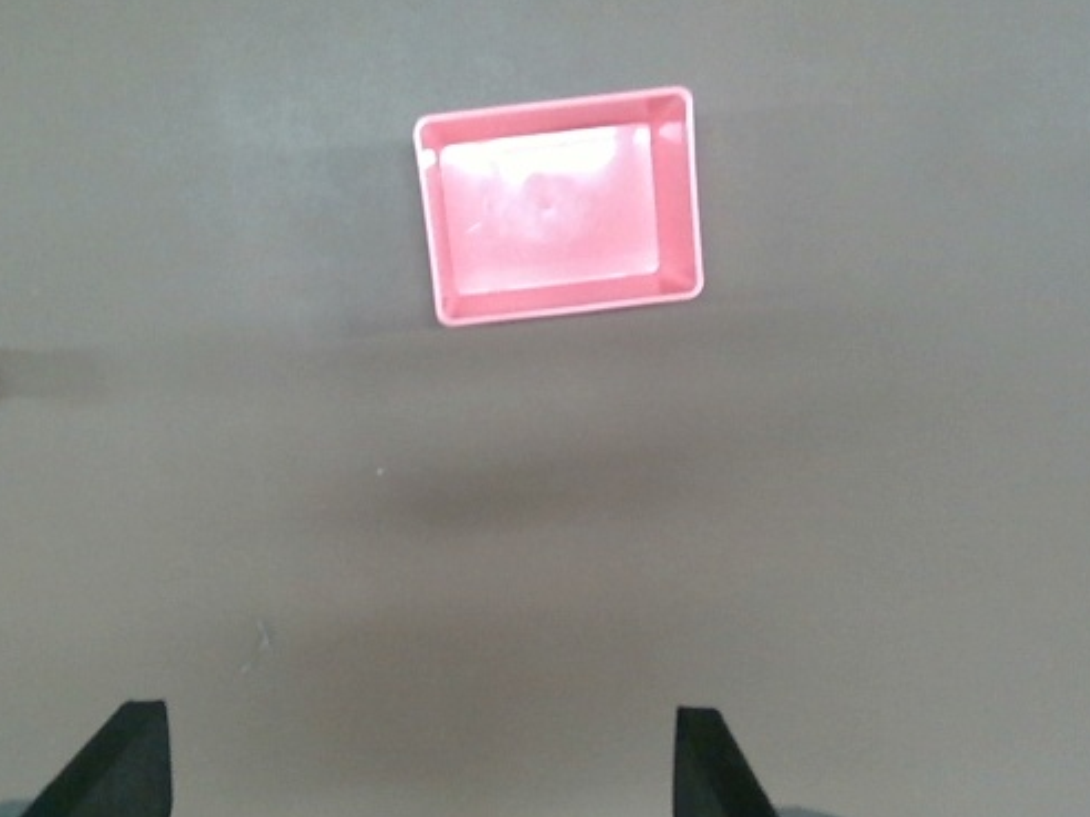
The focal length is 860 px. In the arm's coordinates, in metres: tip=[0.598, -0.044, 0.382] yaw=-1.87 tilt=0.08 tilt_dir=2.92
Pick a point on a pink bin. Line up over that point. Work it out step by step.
Pink bin: pixel (558, 203)
Spot straight below the gripper: (460, 393)
Offset right in the image ≈ 0.061 m
Offset up in the image ≈ 0.115 m
Image right, in the arm's axes = (cos(yaw), sin(yaw)) = (cos(-1.87), sin(-1.87)) = (-0.295, -0.956)
Image up, in the arm's axes = (-sin(yaw), cos(yaw)) = (0.956, -0.295)
Move = offset right * image right + offset up * image up = 0.061 * (-0.295, -0.956) + 0.115 * (0.956, -0.295) = (0.092, -0.092) m
New position = tip + move = (0.598, -0.044) + (0.092, -0.092) = (0.690, -0.136) m
Distance to move = sqrt(0.092^2 + (-0.092)^2) = 0.130 m
Lined up before the move (within 0.02 m)? 0.130 >= 0.02, so no
